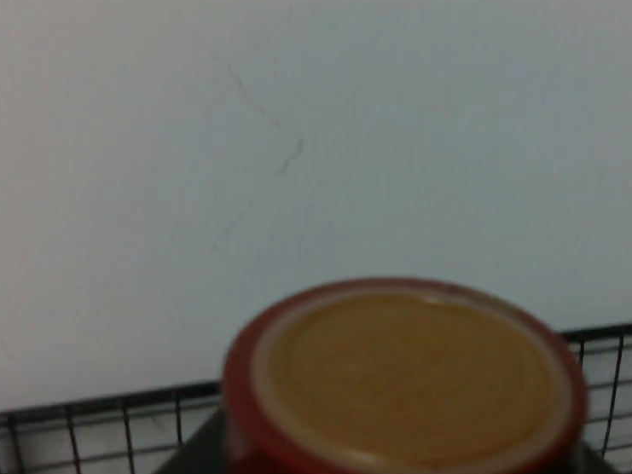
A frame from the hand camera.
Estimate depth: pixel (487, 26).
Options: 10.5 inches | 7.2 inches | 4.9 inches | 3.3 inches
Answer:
7.2 inches
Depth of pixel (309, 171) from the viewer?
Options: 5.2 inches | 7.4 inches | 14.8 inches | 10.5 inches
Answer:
7.4 inches
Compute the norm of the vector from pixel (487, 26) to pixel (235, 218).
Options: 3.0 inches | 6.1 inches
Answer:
3.0 inches
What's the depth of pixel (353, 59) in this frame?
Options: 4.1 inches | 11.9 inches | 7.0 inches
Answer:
7.0 inches
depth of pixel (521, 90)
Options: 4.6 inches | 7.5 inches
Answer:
7.5 inches
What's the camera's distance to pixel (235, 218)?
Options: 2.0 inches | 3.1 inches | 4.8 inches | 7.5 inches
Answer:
7.5 inches
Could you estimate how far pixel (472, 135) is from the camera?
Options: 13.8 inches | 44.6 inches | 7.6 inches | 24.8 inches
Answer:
7.6 inches
